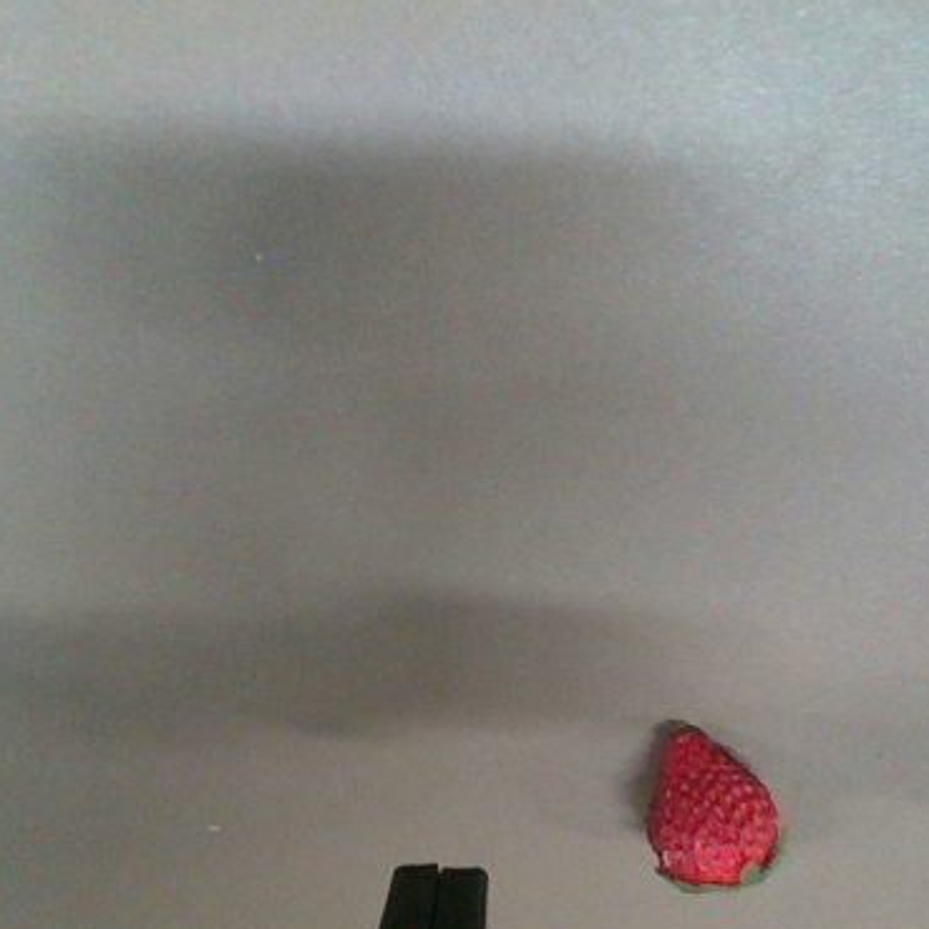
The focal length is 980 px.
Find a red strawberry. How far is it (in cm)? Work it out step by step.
Position in the image: (713, 814)
Edge pixels: (699, 884), (729, 757)
Apparent size = √((729 - 699)² + (884 - 757)²) = 130 px
True size ≈ 2.9 cm
Depth = focal length × true size / apparent size = 980 × 2.9 / 130 = 21.9 cm
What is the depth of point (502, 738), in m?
0.241
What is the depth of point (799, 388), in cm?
20.2
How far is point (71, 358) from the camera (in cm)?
21.6
